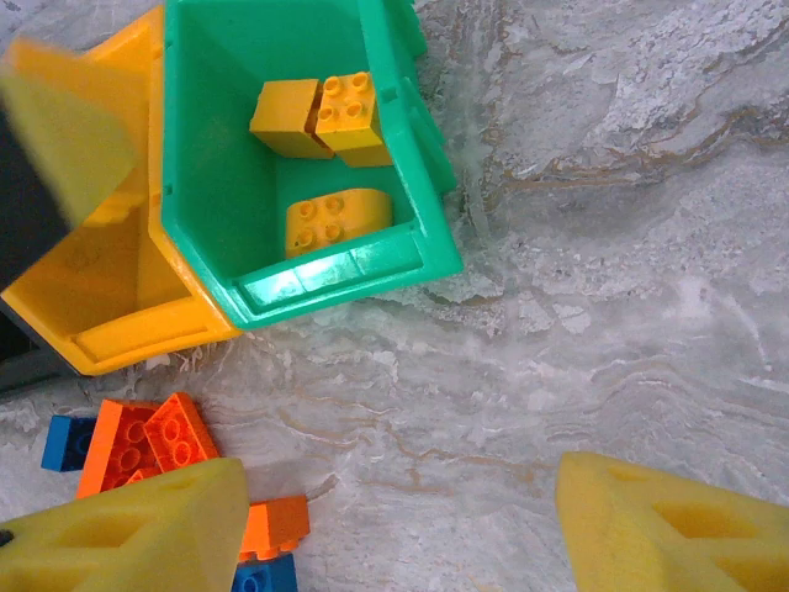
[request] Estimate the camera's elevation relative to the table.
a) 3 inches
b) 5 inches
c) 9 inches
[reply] c) 9 inches
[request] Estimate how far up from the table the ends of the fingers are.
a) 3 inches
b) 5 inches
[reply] b) 5 inches
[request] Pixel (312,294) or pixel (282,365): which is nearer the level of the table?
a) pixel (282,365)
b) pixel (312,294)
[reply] a) pixel (282,365)
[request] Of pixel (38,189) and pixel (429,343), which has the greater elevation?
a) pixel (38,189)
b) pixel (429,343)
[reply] a) pixel (38,189)
